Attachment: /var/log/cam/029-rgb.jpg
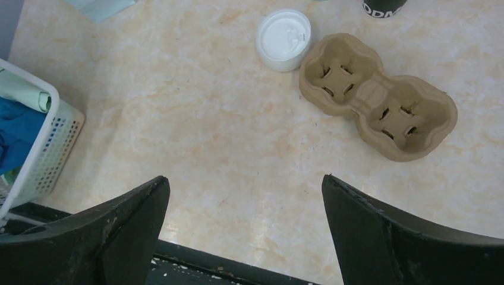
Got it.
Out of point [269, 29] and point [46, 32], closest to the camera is point [269, 29].
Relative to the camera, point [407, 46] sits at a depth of 17 in.
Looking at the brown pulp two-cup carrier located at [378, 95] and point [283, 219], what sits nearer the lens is the brown pulp two-cup carrier located at [378, 95].
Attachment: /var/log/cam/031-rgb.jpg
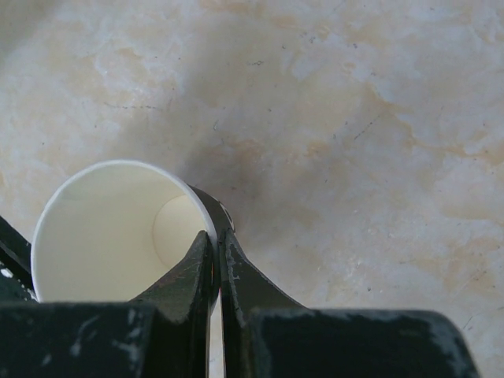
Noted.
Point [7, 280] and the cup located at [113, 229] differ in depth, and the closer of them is the cup located at [113, 229].
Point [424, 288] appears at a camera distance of 9 in.
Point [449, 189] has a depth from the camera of 9 in.
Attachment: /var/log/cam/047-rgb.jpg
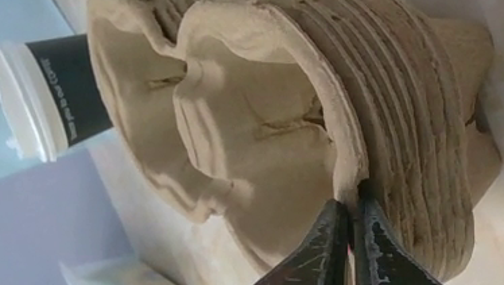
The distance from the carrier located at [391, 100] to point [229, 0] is 2 in.
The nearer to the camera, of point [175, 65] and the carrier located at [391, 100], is the carrier located at [391, 100].
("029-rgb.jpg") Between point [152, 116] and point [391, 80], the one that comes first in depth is point [391, 80].
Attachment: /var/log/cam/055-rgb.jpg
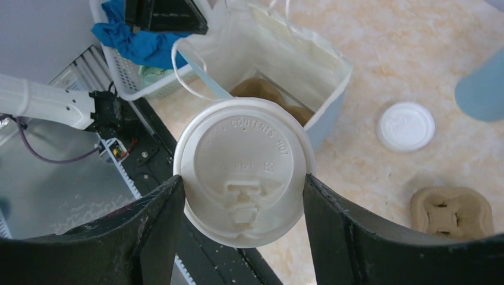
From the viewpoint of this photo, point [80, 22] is 27 in away.
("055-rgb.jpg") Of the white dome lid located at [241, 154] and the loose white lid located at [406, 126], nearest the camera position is the white dome lid.
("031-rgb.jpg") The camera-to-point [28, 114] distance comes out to 11 in.
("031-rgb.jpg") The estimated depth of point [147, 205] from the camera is 8 in.
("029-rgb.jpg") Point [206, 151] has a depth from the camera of 19 in.
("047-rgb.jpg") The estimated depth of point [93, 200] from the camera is 42 in.
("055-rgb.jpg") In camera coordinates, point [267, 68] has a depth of 20 in.
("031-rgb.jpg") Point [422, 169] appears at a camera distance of 9 in.
